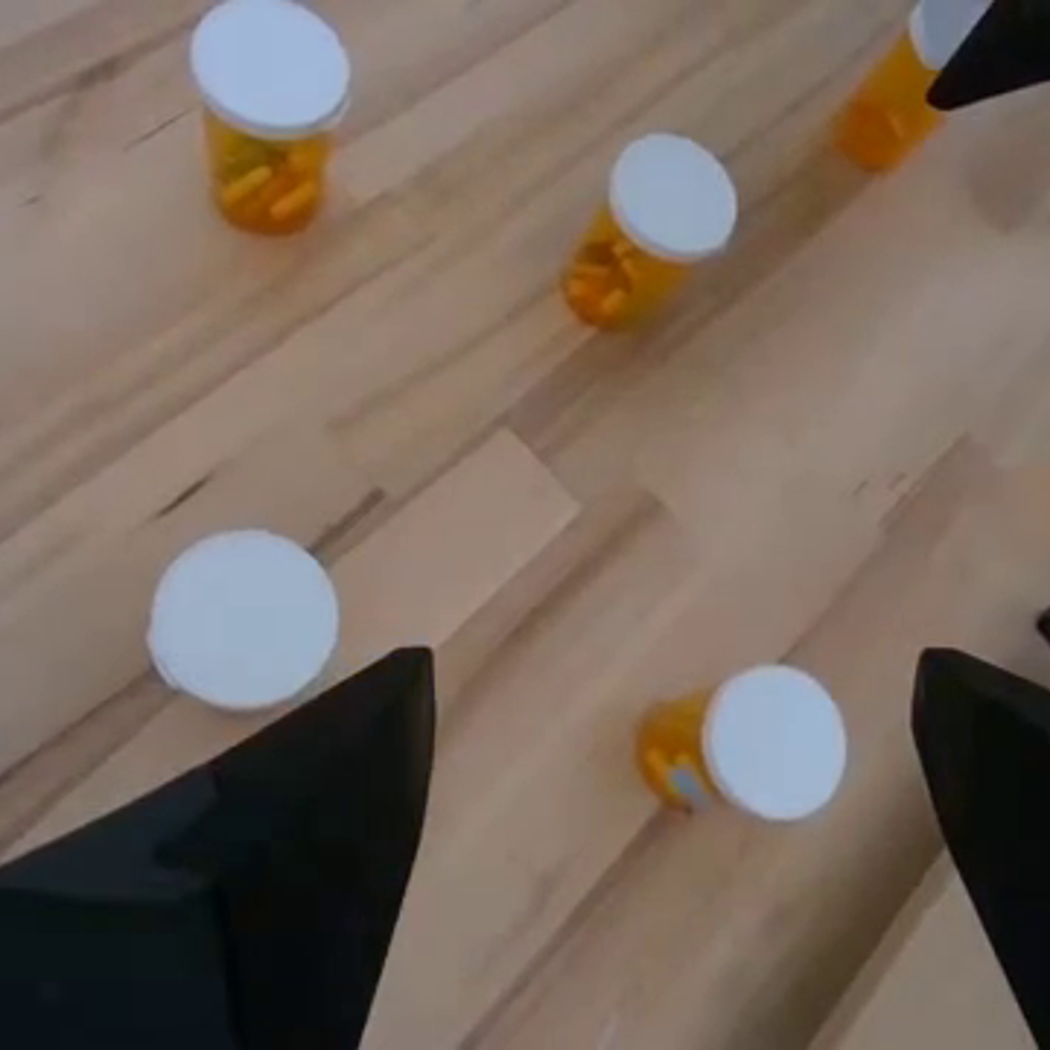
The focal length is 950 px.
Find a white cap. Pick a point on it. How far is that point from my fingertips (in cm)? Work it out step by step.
Where the fingertips would meet: pixel (692, 698), depth ≈ 11.0 cm
White cap: pixel (243, 608), depth ≈ 23.7 cm
Forward = object depth − fingertip depth = 23.7 − 11.0 = 12.7 cm
Right of the fingertips ≈ -10.1 cm
Down from the fingertips ≈ 0.0 cm
Straight-line distance = √(forward² + right² + down²) = √(12.7² + (-10.1)² + 0.0²) = 16.2 cm
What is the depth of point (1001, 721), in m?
0.088
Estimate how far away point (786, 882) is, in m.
0.339
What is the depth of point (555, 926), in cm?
30.8
